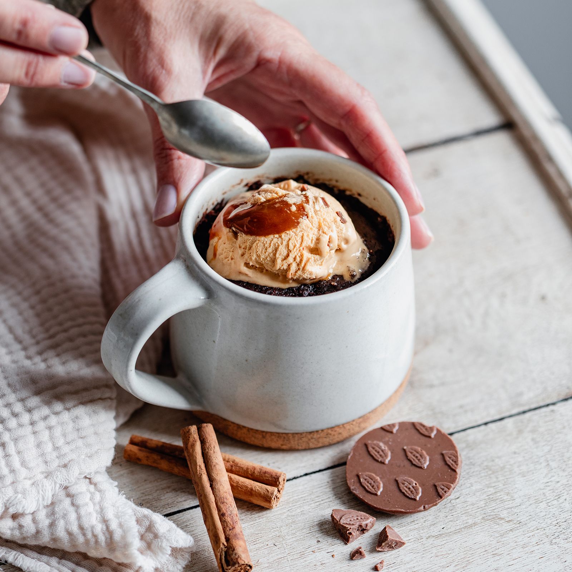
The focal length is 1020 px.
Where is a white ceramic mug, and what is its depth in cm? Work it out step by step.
Location: (273, 331)
Edge pixels: (105, 363), (412, 285)
Size in the image = sqrt((412 - 105)**2 + (363 - 285)**2) = 317 px
True size ~ 11.6 cm
Depth = focal length * true size / size in the image = 1020 * 11.6 / 317 = 37.3 cm
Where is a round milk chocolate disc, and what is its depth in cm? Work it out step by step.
Location: (404, 468)
Edge pixels: (345, 474), (460, 460)
Size in the image = sqrt((460 - 345)**2 + (474 - 460)**2) = 116 px
True size ~ 4.3 cm
Depth = focal length * true size / size in the image = 1020 * 4.3 / 116 = 37.8 cm
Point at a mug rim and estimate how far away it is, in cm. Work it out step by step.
Location: (290, 300)
Edge pixels: (178, 234), (410, 231)
Size in the image = sqrt((410 - 178)**2 + (234 - 231)**2) = 232 px
True size ~ 8.4 cm
Depth = focal length * true size / size in the image = 1020 * 8.4 / 232 = 36.9 cm
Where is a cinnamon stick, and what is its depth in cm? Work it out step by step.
Location: (182, 470)
Edge pixels: (125, 448), (279, 500)
Size in the image = sqrt((279 - 125)**2 + (500 - 448)**2) = 163 px
True size ~ 6.0 cm
Depth = focal length * true size / size in the image = 1020 * 6.0 / 163 = 37.5 cm
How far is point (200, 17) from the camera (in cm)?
43.0
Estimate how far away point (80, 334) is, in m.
0.416
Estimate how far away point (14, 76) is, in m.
0.339
